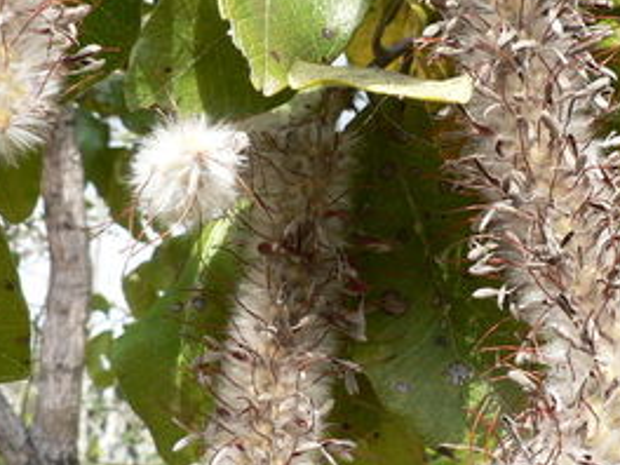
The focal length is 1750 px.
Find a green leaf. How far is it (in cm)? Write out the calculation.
Location: (416, 278)
Edges: (393, 102), (435, 442)
Apparent span = sqrt((435 - 393)^2 + (442 - 102)^2) = 343 px
Real span ≈ 10.2 cm
Depth = focal length * real span / apparent span = 1750 * 10.2 / 343 = 52.0 cm
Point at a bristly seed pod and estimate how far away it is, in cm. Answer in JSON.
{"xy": [275, 372], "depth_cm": 46.5}
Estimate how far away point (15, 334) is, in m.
0.51
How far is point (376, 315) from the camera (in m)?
0.52
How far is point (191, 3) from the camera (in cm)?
46.4
